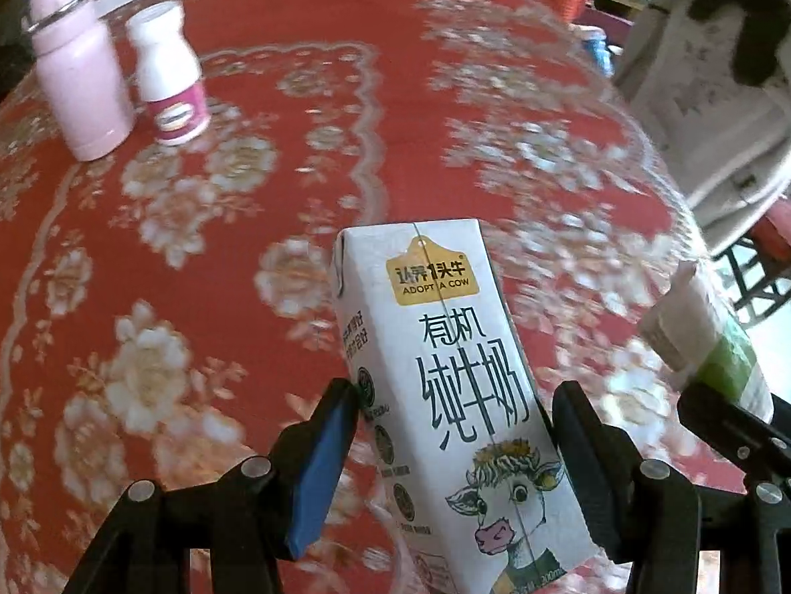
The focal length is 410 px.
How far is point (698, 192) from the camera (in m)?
0.69
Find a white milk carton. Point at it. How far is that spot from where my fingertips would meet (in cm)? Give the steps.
Where the fingertips would meet: at (453, 398), depth ≈ 13.1 cm
White milk carton: at (454, 387), depth ≈ 10.5 cm
Forward = object depth - fingertip depth = 10.5 - 13.1 = -2.6 cm
Right of the fingertips ≈ 0.0 cm
Down from the fingertips ≈ -1.0 cm
Total distance = √(forward² + right² + down²) = √((-2.6)² + 0.0² + (-1.0)²) = 2.8 cm
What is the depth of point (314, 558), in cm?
14.7
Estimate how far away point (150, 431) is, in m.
0.16
